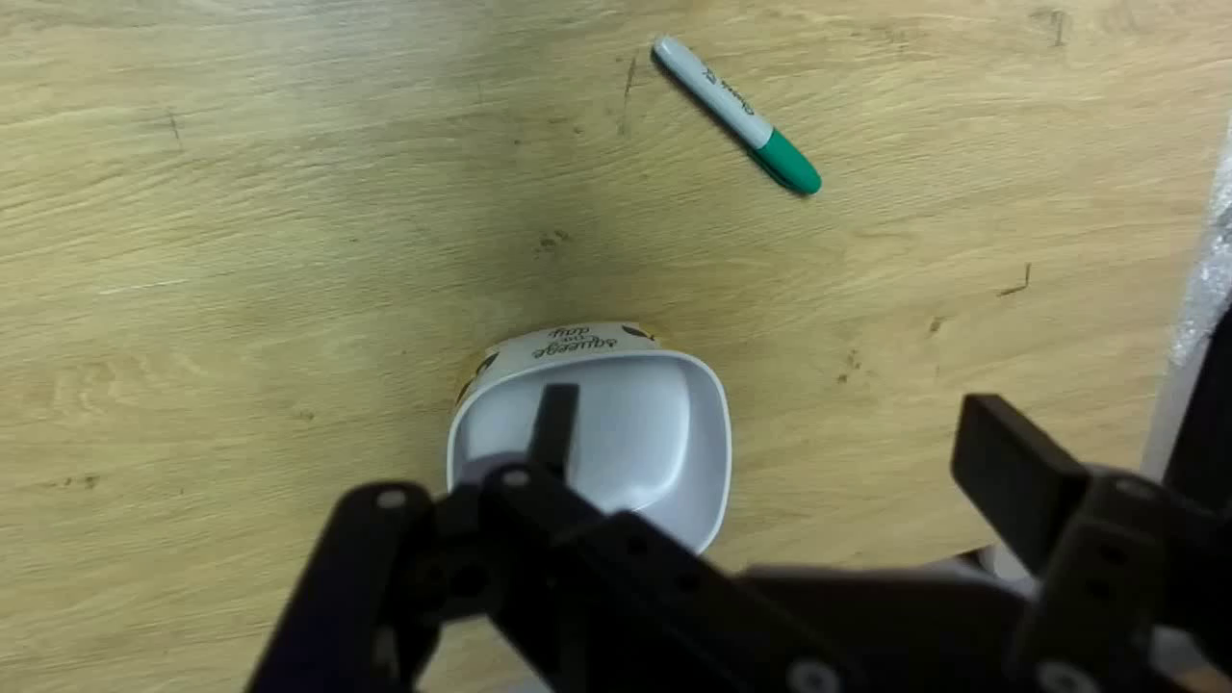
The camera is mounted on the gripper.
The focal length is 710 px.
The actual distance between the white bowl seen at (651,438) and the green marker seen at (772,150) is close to 0.207 m.
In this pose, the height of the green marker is 0.020 m.
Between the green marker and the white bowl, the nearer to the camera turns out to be the green marker.
